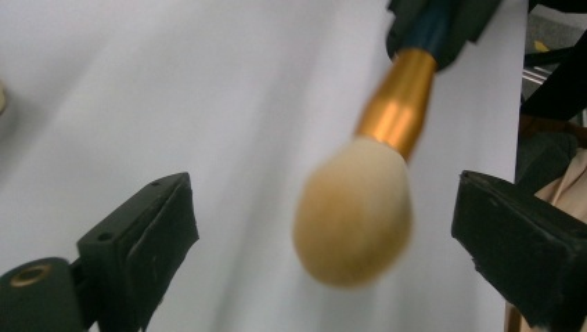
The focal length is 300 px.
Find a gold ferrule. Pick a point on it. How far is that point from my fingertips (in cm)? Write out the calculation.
Where the fingertips would meet: pixel (319, 186), depth ≈ 11.4 cm
Gold ferrule: pixel (393, 114), depth ≈ 11.1 cm
Ahead = object depth - fingertip depth = 11.1 - 11.4 = -0.3 cm
Right of the fingertips ≈ 2.7 cm
Down from the fingertips ≈ -2.7 cm
Total distance = √(ahead² + right² + down²) = √((-0.3)² + 2.7² + (-2.7)²) = 3.8 cm
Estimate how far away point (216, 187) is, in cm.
17.9
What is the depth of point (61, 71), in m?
0.192
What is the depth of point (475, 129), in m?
0.223
